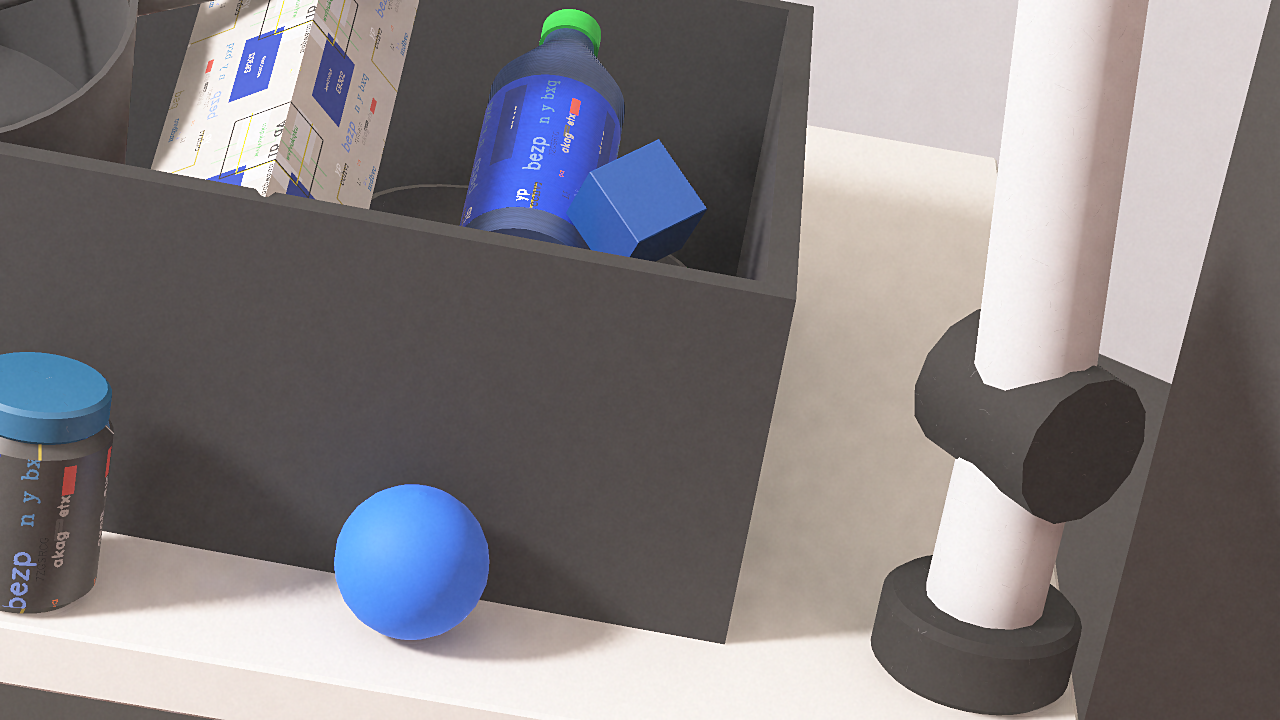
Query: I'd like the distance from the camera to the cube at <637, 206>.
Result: Approx. 1.56 metres.
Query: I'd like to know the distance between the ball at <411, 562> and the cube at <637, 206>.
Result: Approx. 0.22 metres.
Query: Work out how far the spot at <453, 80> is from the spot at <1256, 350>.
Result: Approx. 0.50 metres.
